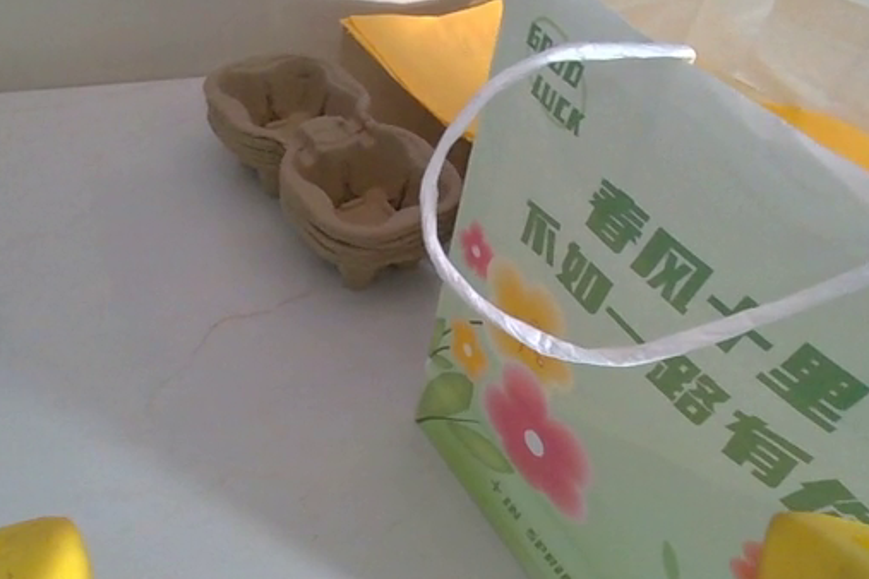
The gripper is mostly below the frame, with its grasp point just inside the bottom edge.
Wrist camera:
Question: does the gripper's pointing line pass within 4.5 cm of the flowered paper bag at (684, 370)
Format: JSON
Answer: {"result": false}

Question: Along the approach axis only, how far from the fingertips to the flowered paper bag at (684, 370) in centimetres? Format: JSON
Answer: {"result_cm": 9.4}

